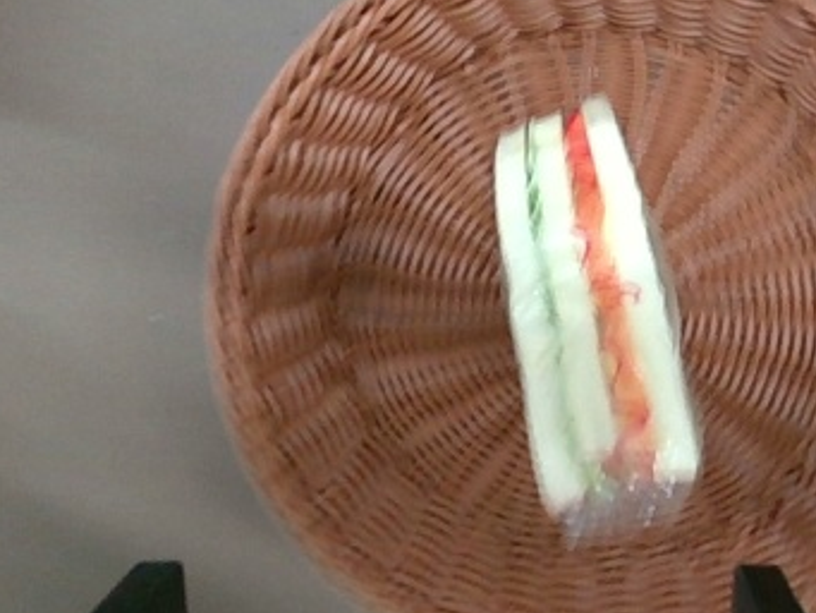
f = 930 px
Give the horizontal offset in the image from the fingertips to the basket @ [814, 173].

Right 4.9 inches

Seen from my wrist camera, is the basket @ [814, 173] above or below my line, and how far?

Up 2.4 inches

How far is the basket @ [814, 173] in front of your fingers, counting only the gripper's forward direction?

~8.4 inches

